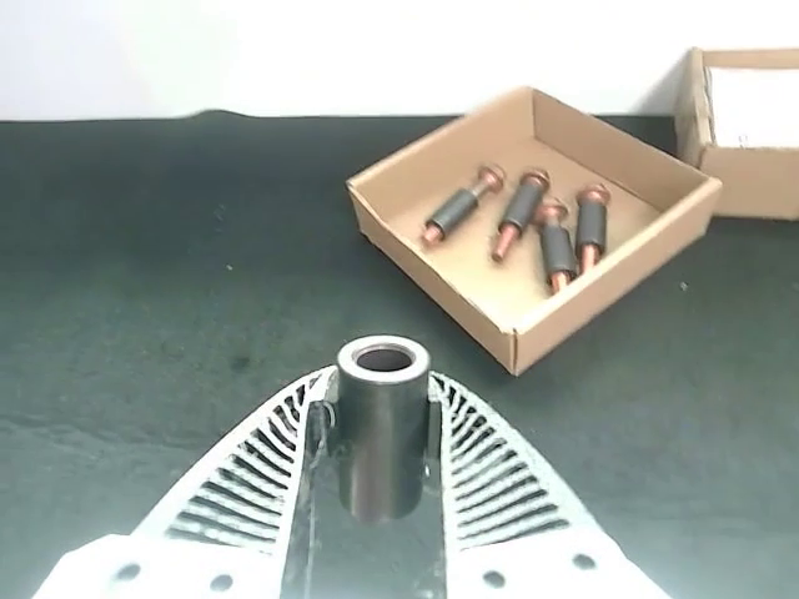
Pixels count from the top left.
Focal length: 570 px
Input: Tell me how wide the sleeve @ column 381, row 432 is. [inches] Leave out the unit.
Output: 0.8
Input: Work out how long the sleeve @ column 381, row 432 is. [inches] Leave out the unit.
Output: 1.7
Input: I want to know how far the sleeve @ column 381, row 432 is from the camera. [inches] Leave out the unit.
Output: 4.7
